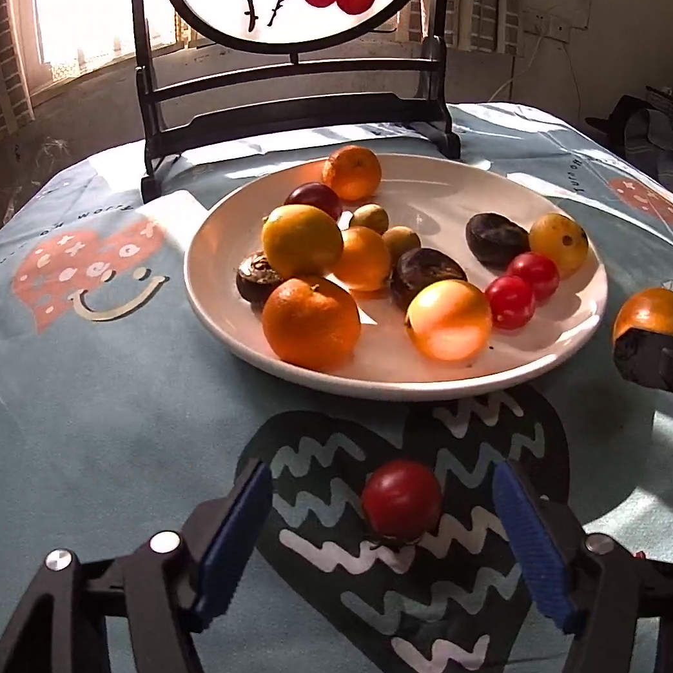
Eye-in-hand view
true distance the white plate located at <574, 340> to the red tomato located at <402, 499> (mm): 104
required jaw opening for the red tomato located at <402, 499> (mm): 28
range to the light blue tablecloth located at <60, 436> (mm): 154
farther of the orange fruit located at <656, 314> and the white plate located at <574, 340>: white plate
